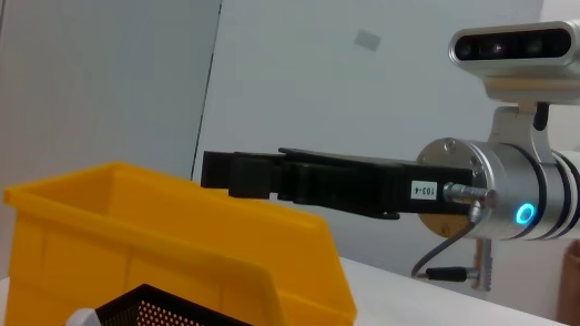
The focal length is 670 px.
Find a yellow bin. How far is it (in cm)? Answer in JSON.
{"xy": [105, 231], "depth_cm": 41.2}
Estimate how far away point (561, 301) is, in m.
2.393
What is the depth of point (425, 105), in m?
0.870
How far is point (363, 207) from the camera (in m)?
0.307
